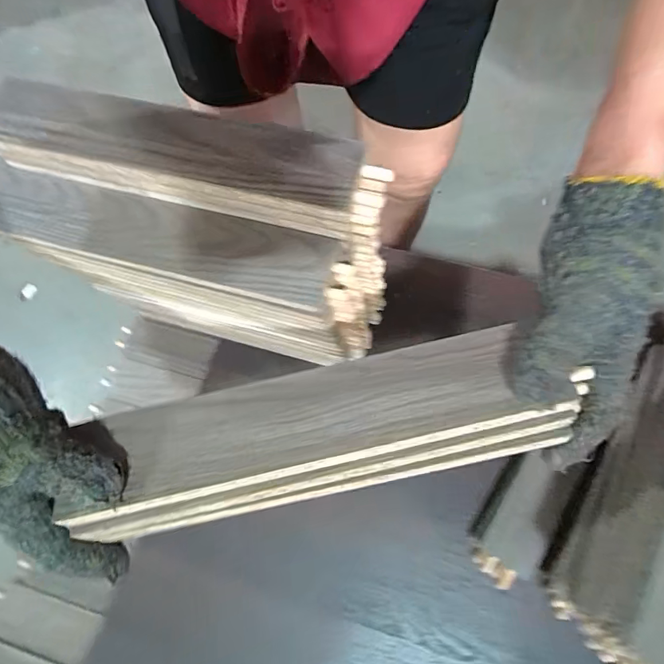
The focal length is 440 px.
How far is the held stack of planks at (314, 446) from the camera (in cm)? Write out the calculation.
Endpoints: (54, 517), (578, 402)
Actual size ≈ 31.1 cm
Size in pixels = √((578 − 54)² + (517 − 402)²) = 536 px
Depth = focal length × actual size ÷ size in pixels = 440 × 31.1 ÷ 536 = 25.5 cm
